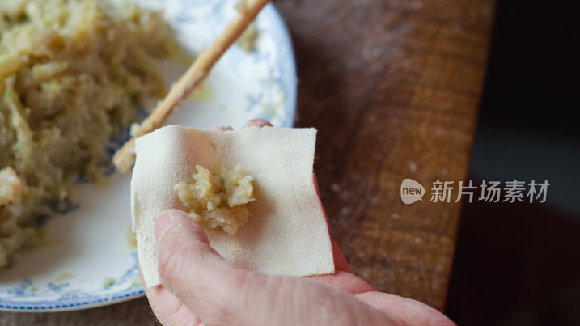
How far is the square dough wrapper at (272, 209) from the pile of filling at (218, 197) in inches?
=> 1.1
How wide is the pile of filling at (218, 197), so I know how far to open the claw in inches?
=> 1.4
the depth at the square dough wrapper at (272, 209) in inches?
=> 15.4
